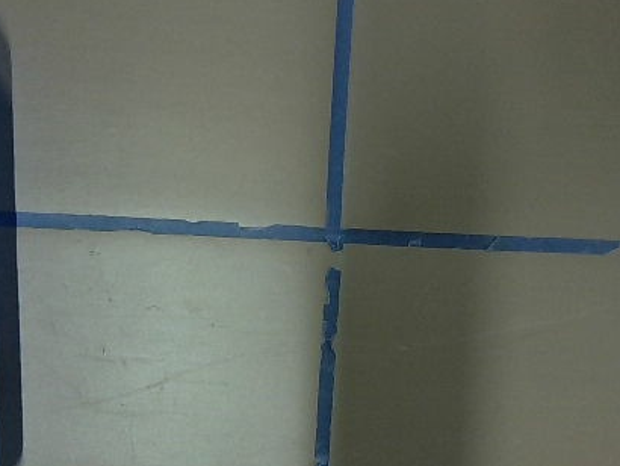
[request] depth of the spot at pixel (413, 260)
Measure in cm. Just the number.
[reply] 46.5
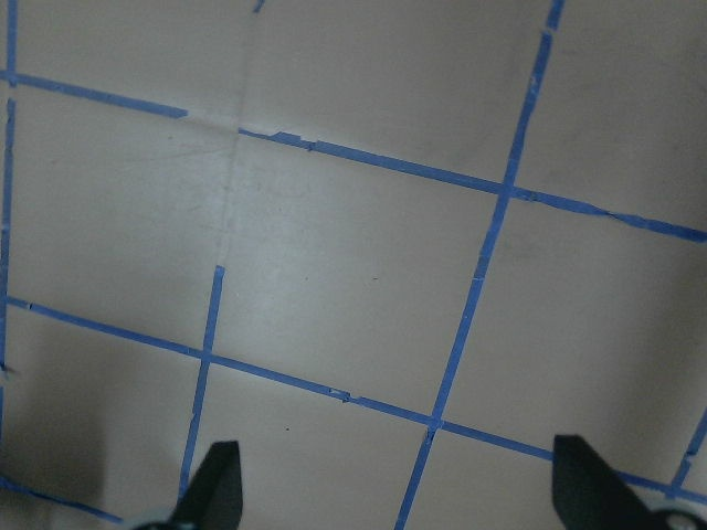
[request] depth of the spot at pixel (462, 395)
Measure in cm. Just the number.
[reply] 50.9
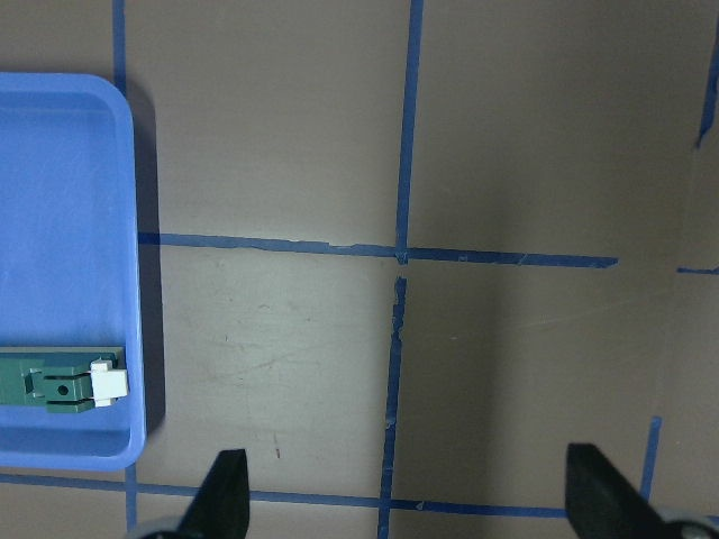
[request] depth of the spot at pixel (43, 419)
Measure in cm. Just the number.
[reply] 48.3
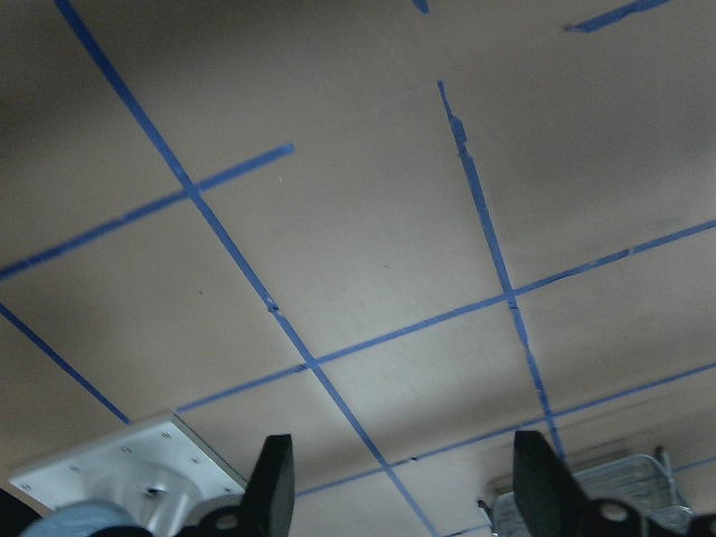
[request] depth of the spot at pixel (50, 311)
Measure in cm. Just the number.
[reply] 54.0
